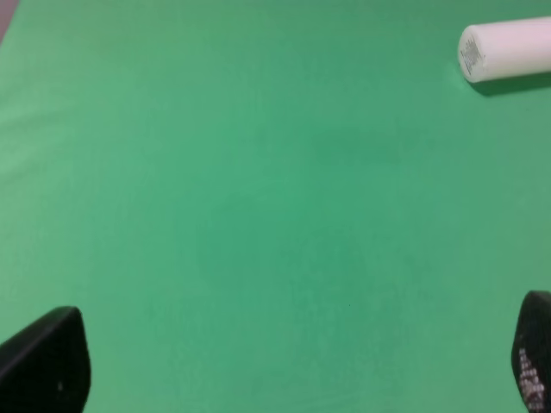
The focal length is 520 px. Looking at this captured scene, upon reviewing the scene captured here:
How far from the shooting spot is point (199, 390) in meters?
0.335

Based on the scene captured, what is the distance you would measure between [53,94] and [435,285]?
0.350 m

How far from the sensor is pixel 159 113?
45.0 centimetres

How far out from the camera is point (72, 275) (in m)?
0.370

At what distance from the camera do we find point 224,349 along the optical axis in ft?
1.144

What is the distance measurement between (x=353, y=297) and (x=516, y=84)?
270mm

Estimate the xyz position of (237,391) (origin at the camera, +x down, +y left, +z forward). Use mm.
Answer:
(117, 24, 335)

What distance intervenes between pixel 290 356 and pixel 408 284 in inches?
3.97

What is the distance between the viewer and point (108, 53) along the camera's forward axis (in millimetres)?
484

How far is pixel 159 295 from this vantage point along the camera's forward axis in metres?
0.366

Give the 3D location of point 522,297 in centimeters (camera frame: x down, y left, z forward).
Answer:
(6.5, -17.6, 37.9)

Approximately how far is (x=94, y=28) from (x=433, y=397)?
430 mm

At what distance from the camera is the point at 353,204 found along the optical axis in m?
0.412

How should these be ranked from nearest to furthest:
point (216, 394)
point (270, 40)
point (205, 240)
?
1. point (216, 394)
2. point (205, 240)
3. point (270, 40)

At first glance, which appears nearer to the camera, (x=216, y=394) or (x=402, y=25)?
(x=216, y=394)

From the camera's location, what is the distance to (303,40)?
50.7cm

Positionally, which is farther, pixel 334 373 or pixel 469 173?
pixel 469 173

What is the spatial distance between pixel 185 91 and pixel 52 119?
0.113 metres

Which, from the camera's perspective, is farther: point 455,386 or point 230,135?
point 230,135

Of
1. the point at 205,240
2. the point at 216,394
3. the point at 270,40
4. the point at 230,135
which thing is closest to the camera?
the point at 216,394

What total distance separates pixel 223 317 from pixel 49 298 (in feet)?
0.392

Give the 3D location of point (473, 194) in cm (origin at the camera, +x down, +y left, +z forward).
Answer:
(-1.0, -15.9, 42.3)

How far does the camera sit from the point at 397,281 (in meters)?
0.380
